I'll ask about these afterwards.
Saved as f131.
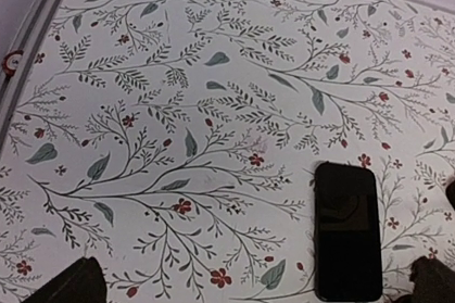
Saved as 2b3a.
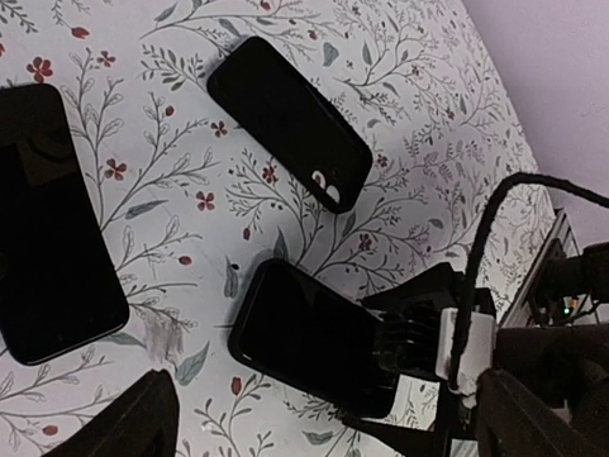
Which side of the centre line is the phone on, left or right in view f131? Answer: right
